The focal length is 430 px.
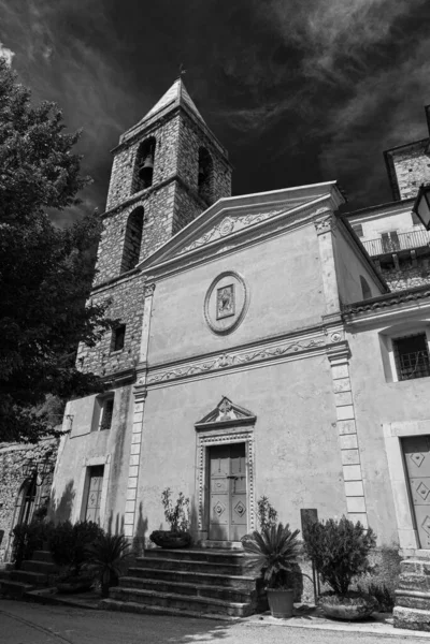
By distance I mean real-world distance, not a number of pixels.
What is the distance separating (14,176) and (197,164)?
53.9 feet

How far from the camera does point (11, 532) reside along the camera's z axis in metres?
16.1

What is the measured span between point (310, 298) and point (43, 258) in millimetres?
6594

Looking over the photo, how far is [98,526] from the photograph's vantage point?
40.4ft

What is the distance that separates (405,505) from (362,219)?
20.5 meters

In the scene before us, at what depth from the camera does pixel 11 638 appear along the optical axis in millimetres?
6152

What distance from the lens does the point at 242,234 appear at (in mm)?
13516

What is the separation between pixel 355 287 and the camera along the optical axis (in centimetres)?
1263

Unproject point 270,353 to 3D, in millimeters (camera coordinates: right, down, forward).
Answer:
(1441, 825, 11266)

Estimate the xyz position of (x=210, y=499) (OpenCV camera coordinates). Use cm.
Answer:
(-12, 455, 1107)

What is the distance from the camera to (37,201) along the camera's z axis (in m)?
7.64

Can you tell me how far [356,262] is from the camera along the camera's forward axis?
13617mm

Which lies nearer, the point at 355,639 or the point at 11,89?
the point at 355,639

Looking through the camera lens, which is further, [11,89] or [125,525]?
[125,525]

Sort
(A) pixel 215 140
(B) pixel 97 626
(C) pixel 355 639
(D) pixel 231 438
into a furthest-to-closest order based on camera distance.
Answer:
(A) pixel 215 140 → (D) pixel 231 438 → (B) pixel 97 626 → (C) pixel 355 639

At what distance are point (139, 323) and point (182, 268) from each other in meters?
2.76

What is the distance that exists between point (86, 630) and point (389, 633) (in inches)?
178

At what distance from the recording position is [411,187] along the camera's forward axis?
2677cm

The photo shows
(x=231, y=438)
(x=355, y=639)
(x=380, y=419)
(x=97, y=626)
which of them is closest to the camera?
(x=355, y=639)

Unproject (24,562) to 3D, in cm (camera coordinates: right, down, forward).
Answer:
(-558, 706, 1266)

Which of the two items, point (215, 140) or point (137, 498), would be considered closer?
point (137, 498)

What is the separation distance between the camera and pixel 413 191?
86.5ft

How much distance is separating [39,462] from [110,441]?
4.86m
